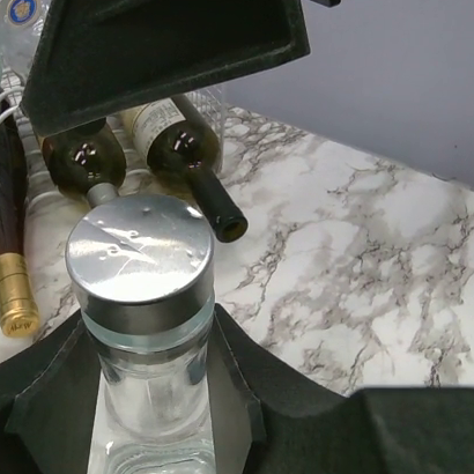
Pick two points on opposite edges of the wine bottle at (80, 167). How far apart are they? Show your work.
Actual size: about 7.1 cm
Opposite edges: (52, 177), (124, 153)
Size in pixels = sqrt((124 - 52)^2 + (177 - 153)^2) = 76 px
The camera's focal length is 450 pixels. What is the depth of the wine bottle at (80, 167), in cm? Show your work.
Depth = focal length * actual size / size in pixels = 450 * 7.1 / 76 = 42.0 cm
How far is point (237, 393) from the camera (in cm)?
8.4
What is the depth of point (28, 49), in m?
0.368
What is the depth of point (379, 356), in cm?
34.2
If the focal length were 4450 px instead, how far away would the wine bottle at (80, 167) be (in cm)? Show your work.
Depth = focal length * actual size / size in pixels = 4450 * 7.1 / 76 = 415.7 cm
